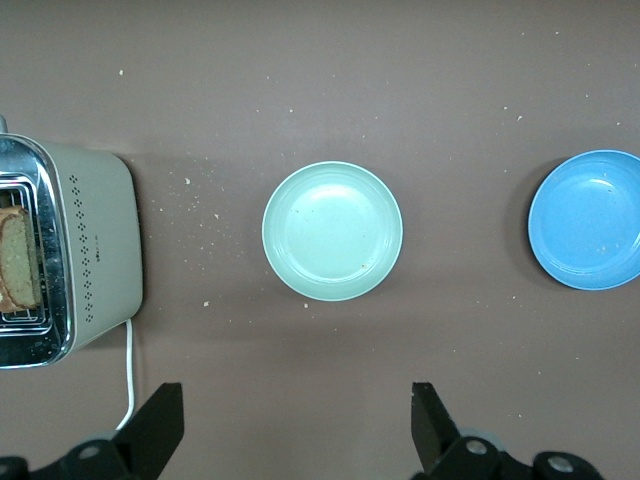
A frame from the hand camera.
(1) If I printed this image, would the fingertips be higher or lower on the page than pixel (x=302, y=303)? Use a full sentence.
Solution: The fingertips are lower in the image.
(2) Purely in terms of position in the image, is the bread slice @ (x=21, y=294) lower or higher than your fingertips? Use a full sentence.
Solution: In the image, the bread slice @ (x=21, y=294) appears higher than the fingertips.
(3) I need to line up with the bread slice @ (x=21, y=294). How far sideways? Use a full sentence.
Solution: I need to move sideways to line up with the bread slice, and the move is 29.2 cm to the left.
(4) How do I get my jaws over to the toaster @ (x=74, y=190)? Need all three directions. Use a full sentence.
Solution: Seen from the gripper's frame, the fingertips reach the toaster by moving 26.3 cm to the left, 9.8 cm up and 26.7 cm forward.
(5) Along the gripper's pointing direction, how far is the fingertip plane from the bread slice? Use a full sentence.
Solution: The forward distance from the fingertips along the gripper's pointing direction to the bread slice is 22.0 cm.
